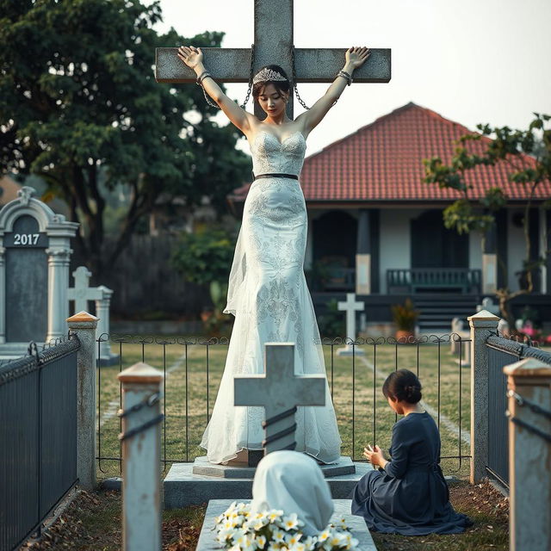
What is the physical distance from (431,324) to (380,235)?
443 centimetres

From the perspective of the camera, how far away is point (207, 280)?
86.9 ft

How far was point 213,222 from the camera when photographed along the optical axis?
33750 millimetres

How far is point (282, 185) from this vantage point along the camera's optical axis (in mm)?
5996

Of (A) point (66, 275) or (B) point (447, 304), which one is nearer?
(A) point (66, 275)

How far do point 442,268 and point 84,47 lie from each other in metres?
12.3

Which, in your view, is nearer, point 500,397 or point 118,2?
point 500,397

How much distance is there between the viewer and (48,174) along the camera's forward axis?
25391 millimetres

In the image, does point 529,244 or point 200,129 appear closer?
point 529,244

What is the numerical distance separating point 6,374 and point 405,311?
19.5 metres

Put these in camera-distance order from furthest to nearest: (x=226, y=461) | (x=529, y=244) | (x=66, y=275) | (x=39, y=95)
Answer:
(x=39, y=95) → (x=529, y=244) → (x=66, y=275) → (x=226, y=461)

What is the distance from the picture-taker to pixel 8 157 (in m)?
25.3

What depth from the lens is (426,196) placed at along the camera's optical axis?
2611 centimetres

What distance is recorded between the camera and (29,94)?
79.9ft

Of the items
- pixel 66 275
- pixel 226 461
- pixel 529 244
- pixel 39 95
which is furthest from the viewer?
pixel 39 95

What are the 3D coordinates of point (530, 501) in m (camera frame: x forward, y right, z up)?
(4.12, 1.18, -1.04)

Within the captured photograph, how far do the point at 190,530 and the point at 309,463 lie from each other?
1.84 m

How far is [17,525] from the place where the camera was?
499cm

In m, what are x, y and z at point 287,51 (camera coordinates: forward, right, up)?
(6.34, 0.08, 1.59)

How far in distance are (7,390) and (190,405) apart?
23.8ft

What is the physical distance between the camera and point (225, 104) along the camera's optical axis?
6.09 metres

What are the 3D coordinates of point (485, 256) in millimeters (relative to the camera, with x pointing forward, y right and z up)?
(25828, 6073, 559)

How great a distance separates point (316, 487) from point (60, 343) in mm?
2958
